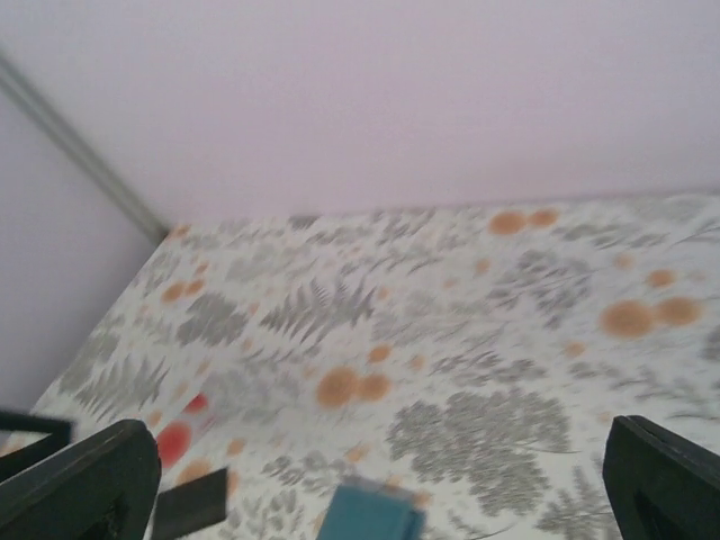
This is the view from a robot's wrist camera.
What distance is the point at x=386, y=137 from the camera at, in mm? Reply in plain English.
Looks like 559 mm.
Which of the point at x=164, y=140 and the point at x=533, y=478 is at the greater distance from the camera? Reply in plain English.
I think the point at x=164, y=140.
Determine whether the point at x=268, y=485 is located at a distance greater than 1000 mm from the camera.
No.
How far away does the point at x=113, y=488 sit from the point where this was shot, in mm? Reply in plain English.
Its depth is about 83 mm.
